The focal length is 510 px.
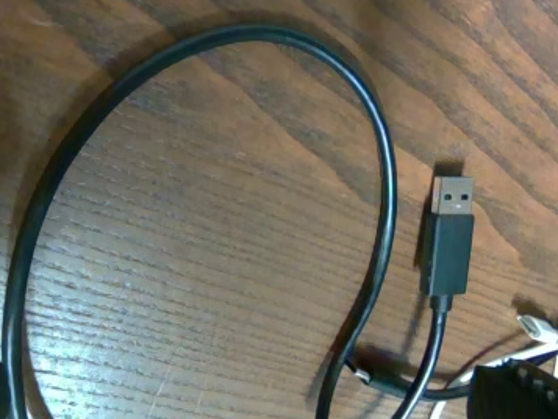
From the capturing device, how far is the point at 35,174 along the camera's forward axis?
120 millimetres

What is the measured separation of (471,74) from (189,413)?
0.463 feet

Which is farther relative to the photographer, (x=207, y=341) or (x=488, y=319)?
(x=488, y=319)

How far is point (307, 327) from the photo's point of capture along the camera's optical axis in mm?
172

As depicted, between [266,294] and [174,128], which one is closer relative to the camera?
[174,128]

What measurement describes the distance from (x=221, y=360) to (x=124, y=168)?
0.071 meters

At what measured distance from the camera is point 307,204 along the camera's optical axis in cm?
15.5

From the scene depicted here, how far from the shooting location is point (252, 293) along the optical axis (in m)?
0.158

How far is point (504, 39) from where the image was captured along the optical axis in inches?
6.47

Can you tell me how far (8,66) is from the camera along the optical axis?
0.110 meters

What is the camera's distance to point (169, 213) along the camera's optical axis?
13.8 cm

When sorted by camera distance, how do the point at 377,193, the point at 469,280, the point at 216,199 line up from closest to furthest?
the point at 216,199
the point at 377,193
the point at 469,280

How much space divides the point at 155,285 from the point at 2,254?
0.136 feet

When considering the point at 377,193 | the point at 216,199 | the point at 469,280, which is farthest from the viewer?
the point at 469,280

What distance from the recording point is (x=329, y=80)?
0.144 m

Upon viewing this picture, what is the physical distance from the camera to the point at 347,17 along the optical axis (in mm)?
140

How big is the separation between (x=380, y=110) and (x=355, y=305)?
0.067m

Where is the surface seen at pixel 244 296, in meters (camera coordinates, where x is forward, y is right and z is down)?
(0.157, -0.011, 0.027)

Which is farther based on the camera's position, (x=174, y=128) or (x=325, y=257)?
(x=325, y=257)

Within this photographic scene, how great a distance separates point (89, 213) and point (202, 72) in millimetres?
47

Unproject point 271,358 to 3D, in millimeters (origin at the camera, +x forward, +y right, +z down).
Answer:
(170, -3, 50)

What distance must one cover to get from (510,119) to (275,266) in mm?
94

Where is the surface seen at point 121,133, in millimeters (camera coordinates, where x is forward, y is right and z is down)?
(125, -40, -19)
